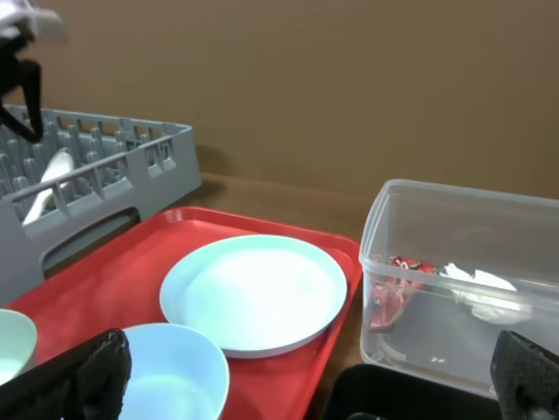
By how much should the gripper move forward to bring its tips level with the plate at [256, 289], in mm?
256 mm.
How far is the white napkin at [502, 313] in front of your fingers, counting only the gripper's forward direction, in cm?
13.3 cm.
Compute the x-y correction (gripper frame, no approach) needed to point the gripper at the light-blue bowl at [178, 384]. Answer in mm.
Left by 101 mm; down by 167 mm.
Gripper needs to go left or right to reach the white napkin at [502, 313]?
Right.
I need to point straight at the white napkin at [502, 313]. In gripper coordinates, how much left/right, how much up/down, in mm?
Right by 130 mm; down by 100 mm.
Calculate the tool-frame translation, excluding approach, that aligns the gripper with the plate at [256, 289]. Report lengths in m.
Left by 0.059 m; down by 0.172 m.
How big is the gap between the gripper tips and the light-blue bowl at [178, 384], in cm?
23.5 cm.
